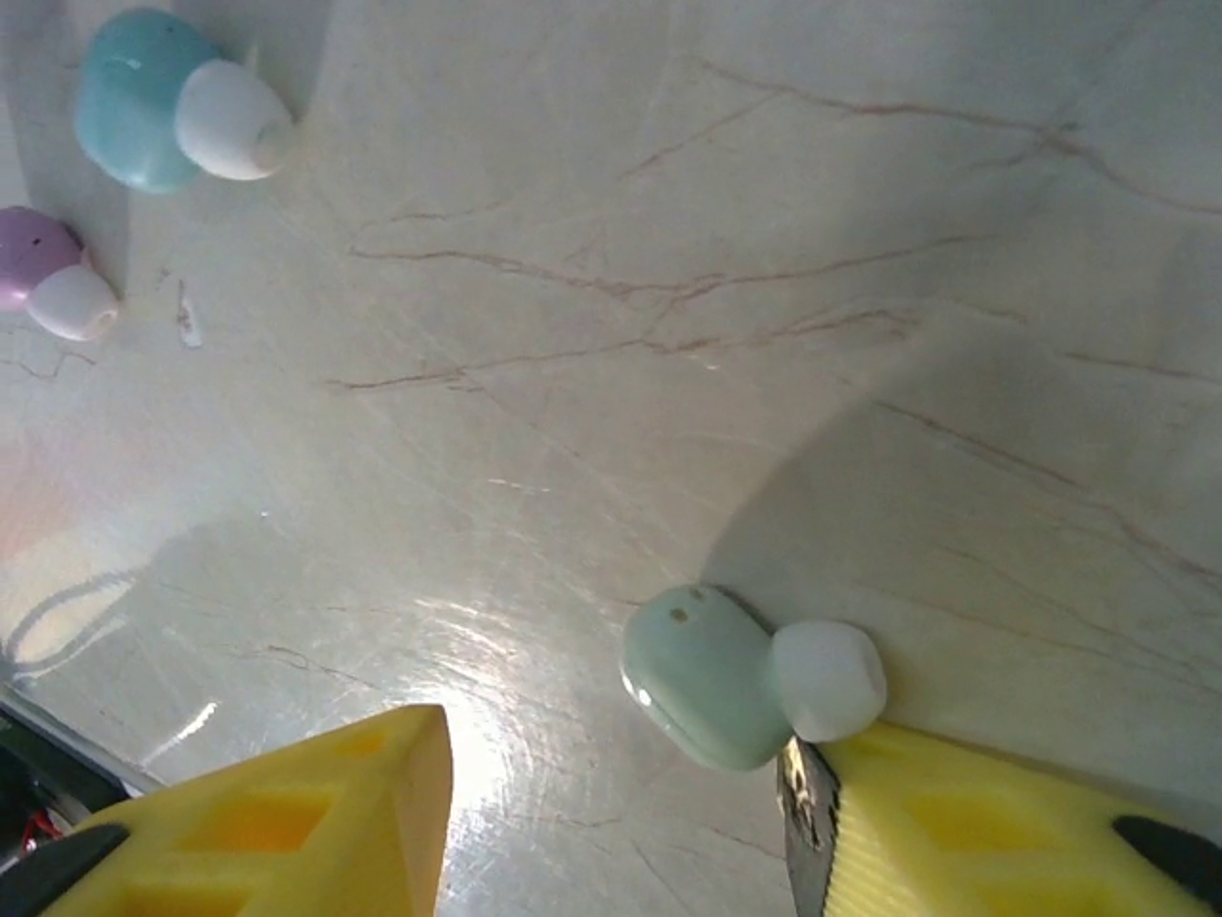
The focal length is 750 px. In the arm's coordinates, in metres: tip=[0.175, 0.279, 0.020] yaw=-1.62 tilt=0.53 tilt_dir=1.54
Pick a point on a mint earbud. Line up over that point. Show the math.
Mint earbud: pixel (711, 673)
Spot straight below the gripper: (653, 691)
Gap right in the picture ~ 0.011 m
Gap up in the picture ~ 0.016 m
Picture right, in the arm's axes = (cos(yaw), sin(yaw)) = (cos(-1.62), sin(-1.62)) = (-0.049, -0.999)
Picture up, in the arm's axes = (-sin(yaw), cos(yaw)) = (0.999, -0.049)
Move = gap right * picture right + gap up * picture up = 0.011 * (-0.049, -0.999) + 0.016 * (0.999, -0.049) = (0.015, -0.012) m
Goal = tip + move = (0.175, 0.279) + (0.015, -0.012) = (0.190, 0.267) m
Distance to move = sqrt(0.015**2 + (-0.012)**2) = 0.019 m
Lined up before moving (within 0.02 m)? 0.019 < 0.02, so yes
